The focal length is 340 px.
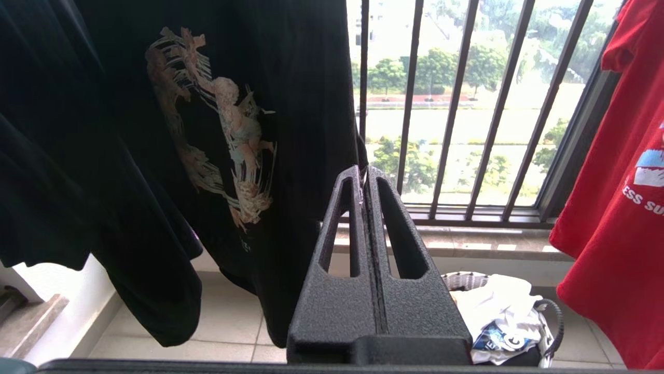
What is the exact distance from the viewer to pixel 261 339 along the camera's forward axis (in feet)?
4.247

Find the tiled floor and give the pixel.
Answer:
[227,316]
